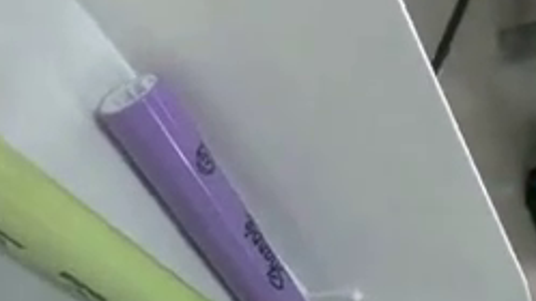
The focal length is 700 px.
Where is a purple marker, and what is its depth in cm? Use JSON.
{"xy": [145, 119], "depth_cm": 17.2}
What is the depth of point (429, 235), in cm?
21.3
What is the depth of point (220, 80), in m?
0.182
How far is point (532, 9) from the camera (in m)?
3.447
